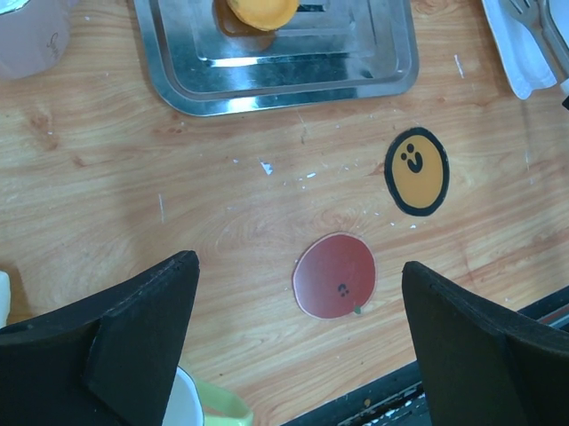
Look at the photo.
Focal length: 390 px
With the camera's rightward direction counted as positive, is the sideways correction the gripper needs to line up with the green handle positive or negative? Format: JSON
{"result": "negative"}

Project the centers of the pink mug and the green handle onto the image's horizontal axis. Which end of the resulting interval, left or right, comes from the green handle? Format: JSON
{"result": "right"}

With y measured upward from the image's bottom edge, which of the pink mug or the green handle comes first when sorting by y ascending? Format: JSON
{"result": "the green handle"}

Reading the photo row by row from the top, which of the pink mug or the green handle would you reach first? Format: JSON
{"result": "the pink mug"}

